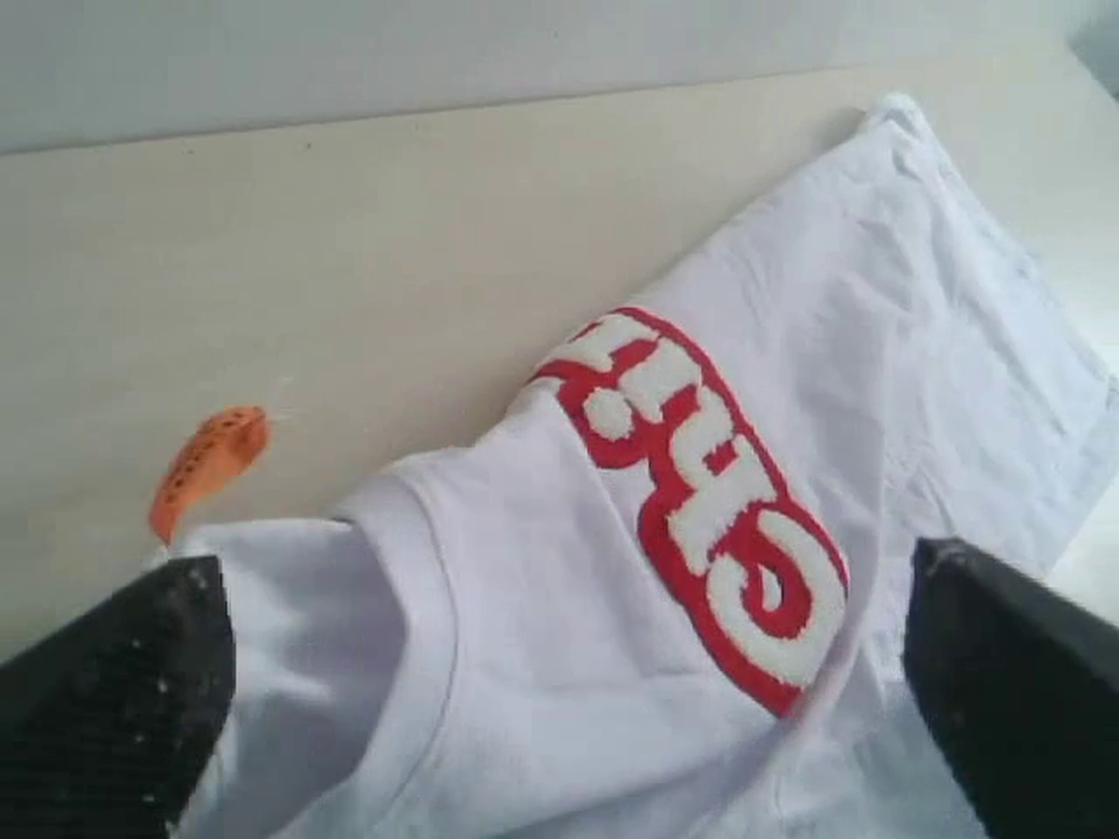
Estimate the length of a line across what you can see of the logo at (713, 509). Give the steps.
Physical span ~ 15.1 cm
Edge pixels: (593, 324), (817, 670)
Apparent span = sqrt((817 - 593)**2 + (670 - 324)**2) = 412 px
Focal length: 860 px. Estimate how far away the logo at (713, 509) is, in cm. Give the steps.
Distance = focal length * physical span / apparent span = 860 * 15.1 / 412 = 31.5 cm
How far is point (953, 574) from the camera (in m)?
0.106
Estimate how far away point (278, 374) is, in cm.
30.3
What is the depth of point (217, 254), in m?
0.317
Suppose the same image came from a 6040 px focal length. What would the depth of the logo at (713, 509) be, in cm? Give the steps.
Distance = focal length * physical span / apparent span = 6040 * 15.1 / 412 = 221.4 cm
